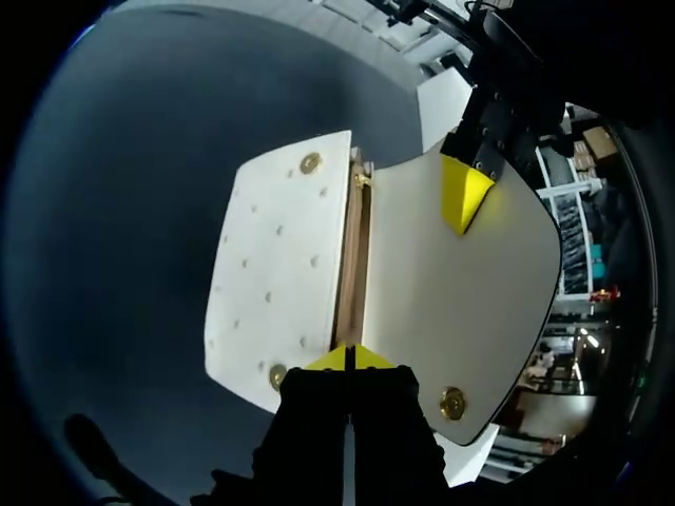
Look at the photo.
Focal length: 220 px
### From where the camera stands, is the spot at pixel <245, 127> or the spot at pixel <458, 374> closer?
spot at pixel <458, 374>

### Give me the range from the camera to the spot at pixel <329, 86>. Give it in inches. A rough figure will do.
12

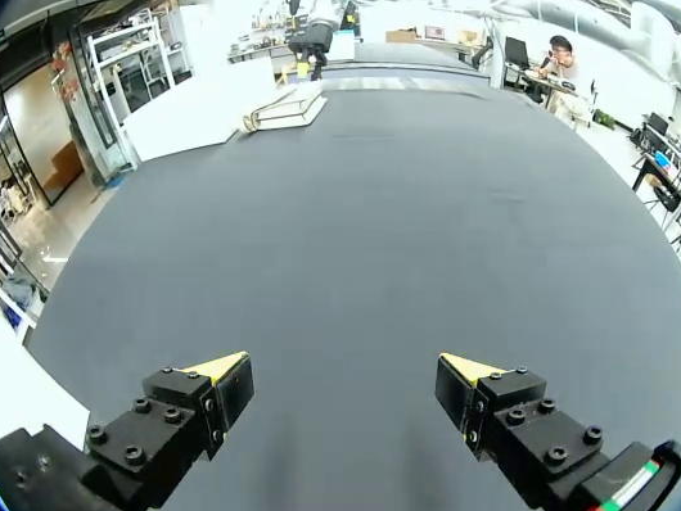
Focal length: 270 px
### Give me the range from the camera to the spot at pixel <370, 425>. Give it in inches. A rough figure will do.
7

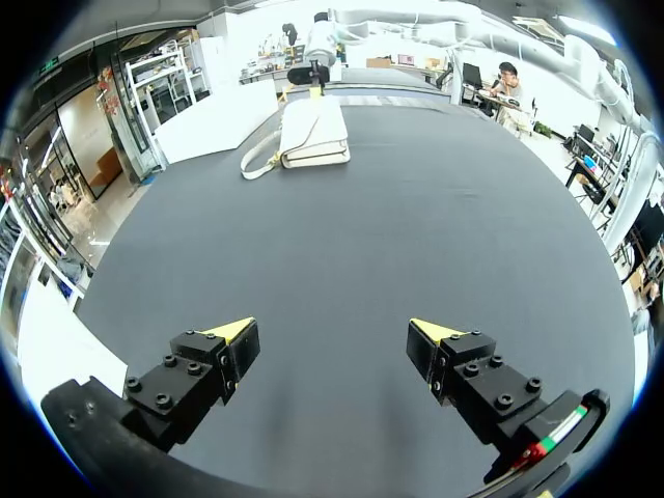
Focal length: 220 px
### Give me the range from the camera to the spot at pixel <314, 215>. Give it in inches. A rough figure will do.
13

